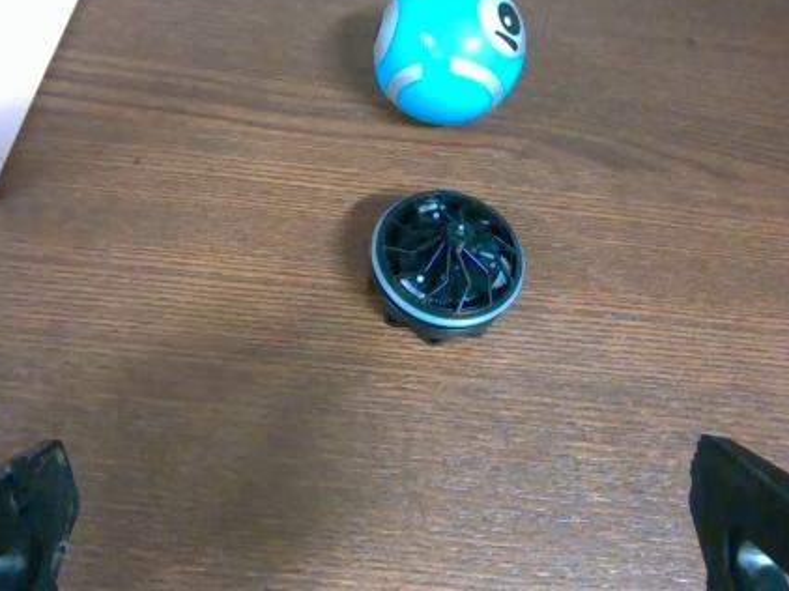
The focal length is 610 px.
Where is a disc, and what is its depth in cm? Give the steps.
Pixel: (447, 264)
Edge pixels: (409, 197), (485, 326)
Size in pixels = sqrt((485 - 409)^2 + (326 - 197)^2) = 150 px
Real size: about 5.3 cm
Distance = focal length * real size / size in pixels = 610 * 5.3 / 150 = 21.6 cm
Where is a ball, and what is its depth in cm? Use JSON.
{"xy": [451, 45], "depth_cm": 22.3}
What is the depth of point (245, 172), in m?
0.245
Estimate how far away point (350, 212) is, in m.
0.241
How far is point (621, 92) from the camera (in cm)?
29.4
